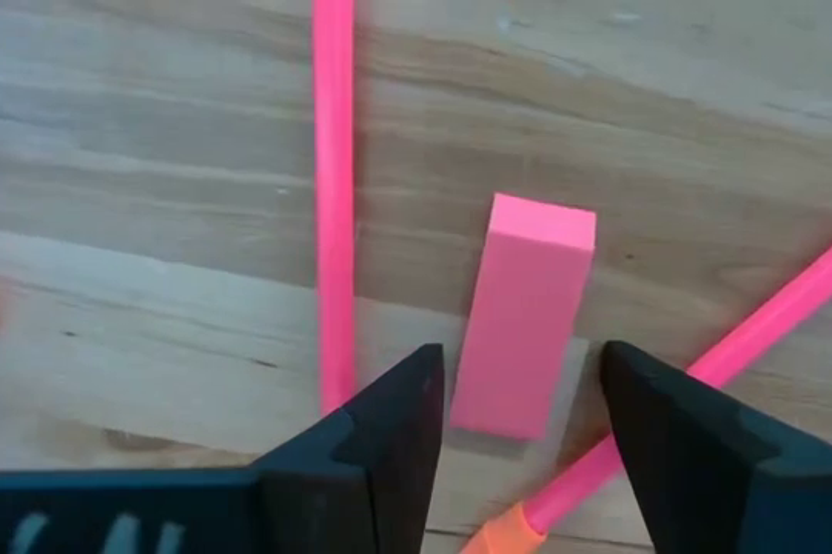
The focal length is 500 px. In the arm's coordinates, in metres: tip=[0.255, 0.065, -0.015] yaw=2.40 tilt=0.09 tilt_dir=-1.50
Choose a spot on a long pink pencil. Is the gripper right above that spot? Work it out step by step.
Long pink pencil: at (513, 533)
Where the gripper would land: (533, 362)
Offset right in the picture ≈ -0.004 m
Offset up in the picture ≈ -0.038 m
Picture right, in the arm's axes = (cos(yaw), sin(yaw)) = (cos(2.40), sin(2.40)) = (-0.737, 0.675)
Picture up, in the arm's axes = (-sin(yaw), cos(yaw)) = (-0.675, -0.737)
Move = offset right · picture right + offset up · picture up = -0.004 · (-0.737, 0.675) + (-0.038) · (-0.675, -0.737) = (0.029, 0.025) m
New position = tip + move = (0.255, 0.065) + (0.029, 0.025) = (0.284, 0.090) m
Length of the move = √(0.029² + 0.025²) = 0.038 m
Lined up (within 0.02 m)? 0.038 ≥ 0.02, so no
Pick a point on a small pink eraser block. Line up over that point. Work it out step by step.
Small pink eraser block: at (538, 254)
Where the gripper would land: (533, 362)
Offset right in the picture ≈ 0.000 m
Offset up in the picture ≈ 0.027 m
Picture right, in the arm's axes = (cos(yaw), sin(yaw)) = (cos(2.40), sin(2.40)) = (-0.737, 0.675)
Picture up, in the arm's axes = (-sin(yaw), cos(yaw)) = (-0.675, -0.737)
Move = offset right · picture right + offset up · picture up = 0.000 · (-0.737, 0.675) + 0.027 · (-0.675, -0.737) = (-0.018, -0.020) m
New position = tip + move = (0.255, 0.065) + (-0.018, -0.020) = (0.237, 0.045) m
Length of the move = √((-0.018)² + (-0.020)²) = 0.027 m
Lined up before moving (within 0.02 m)? 0.027 ≥ 0.02, so no
